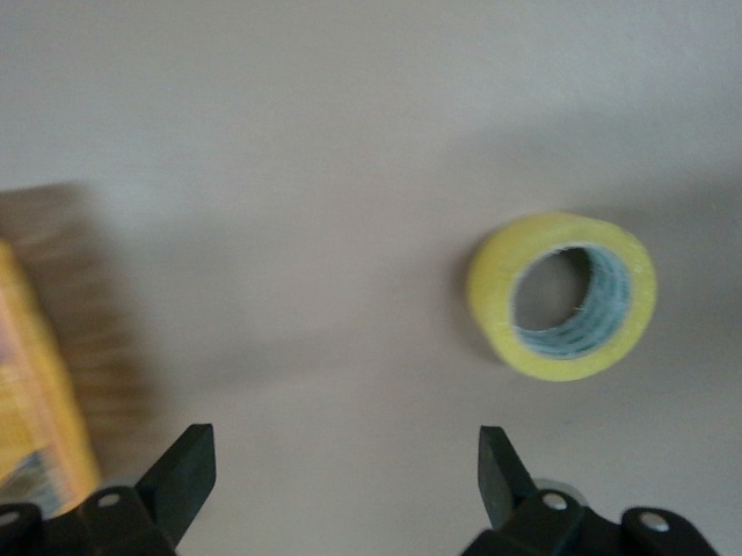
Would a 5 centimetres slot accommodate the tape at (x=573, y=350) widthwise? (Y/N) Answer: N
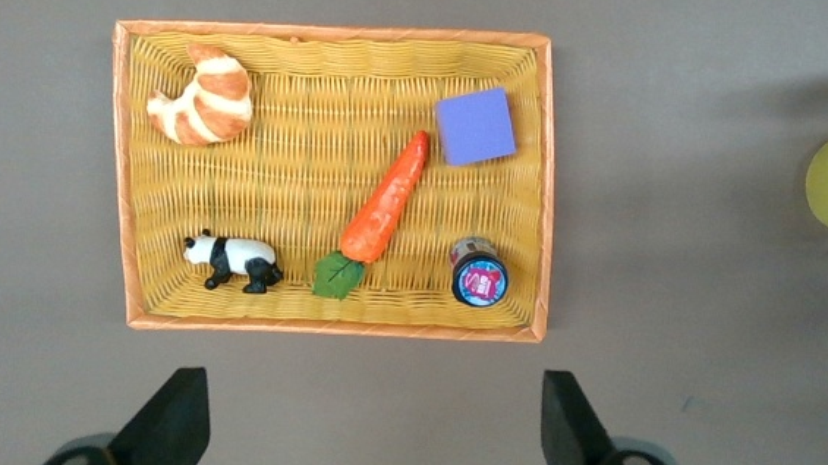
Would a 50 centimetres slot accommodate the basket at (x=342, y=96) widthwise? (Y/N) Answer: Y
